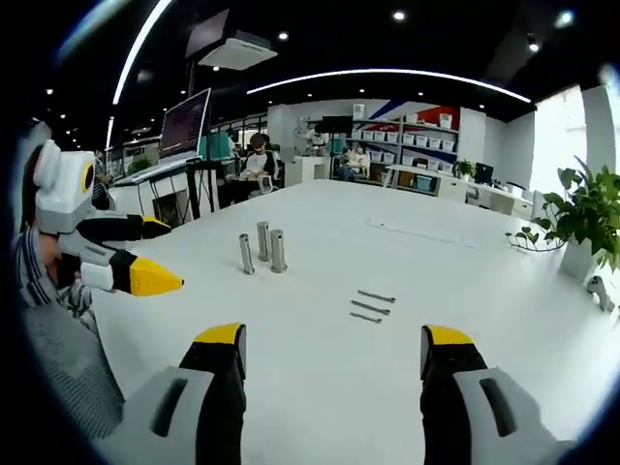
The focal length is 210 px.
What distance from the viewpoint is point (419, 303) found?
0.26 metres

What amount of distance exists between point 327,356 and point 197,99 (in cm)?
81.3

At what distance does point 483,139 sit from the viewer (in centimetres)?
334.1

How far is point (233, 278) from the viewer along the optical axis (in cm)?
28.7

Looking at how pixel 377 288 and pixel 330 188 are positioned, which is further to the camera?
pixel 330 188

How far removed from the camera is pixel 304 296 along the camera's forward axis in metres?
0.27

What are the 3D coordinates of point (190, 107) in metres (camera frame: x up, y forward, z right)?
(0.470, 0.510, -0.476)

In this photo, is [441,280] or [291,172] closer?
[441,280]

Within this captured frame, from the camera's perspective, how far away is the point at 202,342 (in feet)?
0.35

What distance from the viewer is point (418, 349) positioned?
0.605 ft

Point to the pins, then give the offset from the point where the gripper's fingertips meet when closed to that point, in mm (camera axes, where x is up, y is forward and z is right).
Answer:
(262,248), offset (43, 208, -105)

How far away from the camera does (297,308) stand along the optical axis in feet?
0.80

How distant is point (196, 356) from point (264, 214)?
49.0 cm

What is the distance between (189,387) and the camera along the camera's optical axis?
0.06m

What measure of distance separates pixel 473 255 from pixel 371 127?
5333 millimetres

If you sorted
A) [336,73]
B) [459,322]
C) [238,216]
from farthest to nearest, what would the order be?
1. [336,73]
2. [238,216]
3. [459,322]

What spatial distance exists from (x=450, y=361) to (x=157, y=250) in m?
0.50

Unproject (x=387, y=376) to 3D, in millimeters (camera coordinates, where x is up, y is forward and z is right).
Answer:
(-134, 158, 62)
